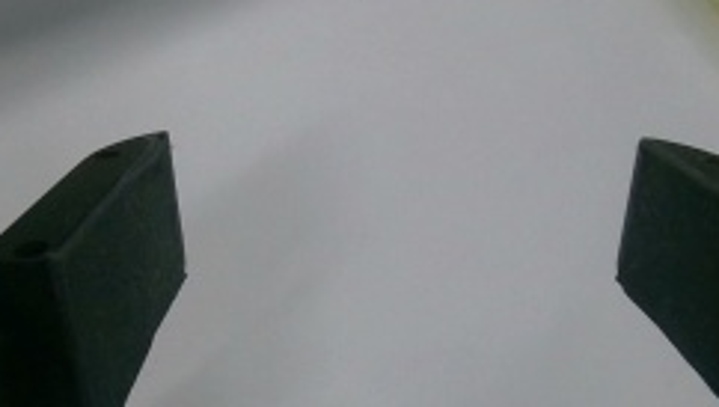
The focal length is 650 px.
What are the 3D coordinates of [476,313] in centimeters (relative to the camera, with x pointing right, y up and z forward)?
(3.7, -3.4, 20.2)

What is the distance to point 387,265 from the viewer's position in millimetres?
199

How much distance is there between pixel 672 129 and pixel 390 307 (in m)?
0.172

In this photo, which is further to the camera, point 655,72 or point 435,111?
point 655,72

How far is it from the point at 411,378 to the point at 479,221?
2.45 inches

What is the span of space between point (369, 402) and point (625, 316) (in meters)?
0.102

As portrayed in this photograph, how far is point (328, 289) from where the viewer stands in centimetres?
18.7

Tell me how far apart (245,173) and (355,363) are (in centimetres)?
6.5

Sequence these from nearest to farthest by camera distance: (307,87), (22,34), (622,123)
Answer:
(22,34), (307,87), (622,123)

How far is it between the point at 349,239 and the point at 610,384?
9.7 centimetres

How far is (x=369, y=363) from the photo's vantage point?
0.181m

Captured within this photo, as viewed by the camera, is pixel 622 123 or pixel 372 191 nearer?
pixel 372 191

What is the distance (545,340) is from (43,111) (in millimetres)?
166

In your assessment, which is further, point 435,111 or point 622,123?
point 622,123

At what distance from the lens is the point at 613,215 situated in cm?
24.5

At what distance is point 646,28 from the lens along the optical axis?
1.037 feet

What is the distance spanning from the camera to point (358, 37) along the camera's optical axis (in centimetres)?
24.0

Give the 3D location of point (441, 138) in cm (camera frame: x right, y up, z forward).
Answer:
(2.9, 2.3, 23.1)

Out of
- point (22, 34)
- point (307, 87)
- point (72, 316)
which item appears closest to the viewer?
point (72, 316)

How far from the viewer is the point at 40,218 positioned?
0.078m

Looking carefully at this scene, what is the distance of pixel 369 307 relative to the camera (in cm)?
18.9

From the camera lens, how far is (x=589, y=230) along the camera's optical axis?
0.775 feet

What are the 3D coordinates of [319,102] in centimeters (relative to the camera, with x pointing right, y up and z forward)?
(-1.4, 3.4, 21.8)
